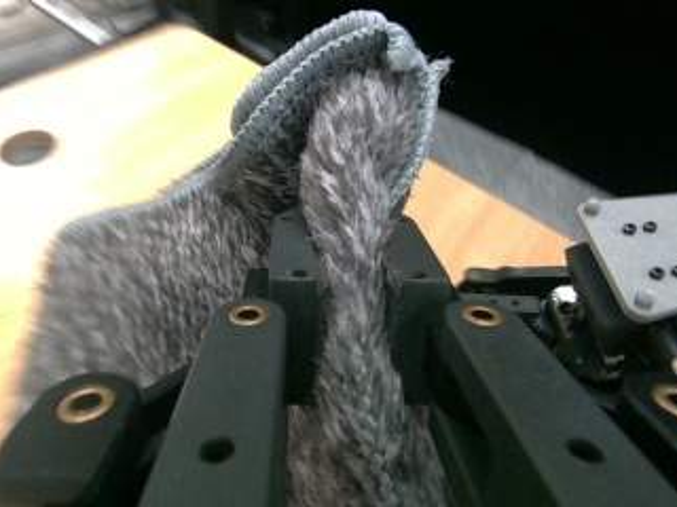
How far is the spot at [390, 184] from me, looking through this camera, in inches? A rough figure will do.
approx. 4 inches
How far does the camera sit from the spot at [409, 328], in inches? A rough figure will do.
approx. 3 inches
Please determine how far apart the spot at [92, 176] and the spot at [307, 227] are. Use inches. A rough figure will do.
approx. 13 inches
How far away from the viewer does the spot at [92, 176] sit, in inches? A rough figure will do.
approx. 14 inches
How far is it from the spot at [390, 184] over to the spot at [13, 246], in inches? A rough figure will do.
approx. 13 inches
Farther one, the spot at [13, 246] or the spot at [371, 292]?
the spot at [13, 246]
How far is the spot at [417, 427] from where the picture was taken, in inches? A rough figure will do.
approx. 3 inches
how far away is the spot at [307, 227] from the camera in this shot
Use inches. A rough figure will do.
approx. 4 inches
